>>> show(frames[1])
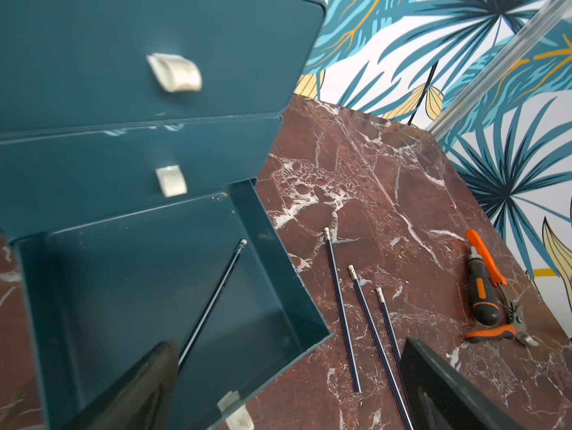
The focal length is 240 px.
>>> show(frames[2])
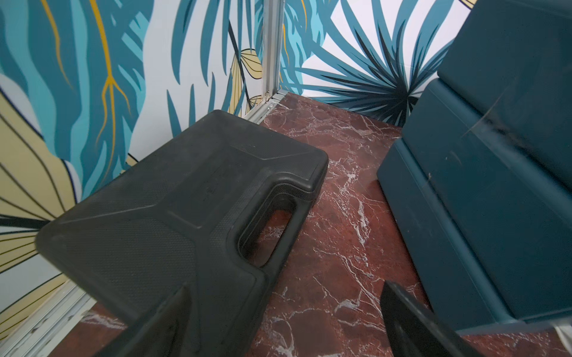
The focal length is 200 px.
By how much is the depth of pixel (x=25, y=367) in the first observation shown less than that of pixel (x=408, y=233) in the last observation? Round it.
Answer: 0.07 metres
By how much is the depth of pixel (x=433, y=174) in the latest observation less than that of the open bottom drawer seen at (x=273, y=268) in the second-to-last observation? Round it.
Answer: 0.05 metres
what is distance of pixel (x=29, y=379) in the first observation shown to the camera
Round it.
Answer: About 0.18 metres
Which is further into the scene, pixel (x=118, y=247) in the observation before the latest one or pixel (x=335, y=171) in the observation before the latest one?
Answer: Pixel (x=335, y=171) in the observation before the latest one
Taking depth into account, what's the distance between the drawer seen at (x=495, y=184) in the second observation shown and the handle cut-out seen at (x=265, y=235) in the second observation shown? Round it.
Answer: About 0.22 metres
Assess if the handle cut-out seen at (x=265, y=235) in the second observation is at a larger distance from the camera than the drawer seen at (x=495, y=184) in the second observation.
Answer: Yes
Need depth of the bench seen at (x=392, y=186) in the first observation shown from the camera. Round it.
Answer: About 0.49 metres
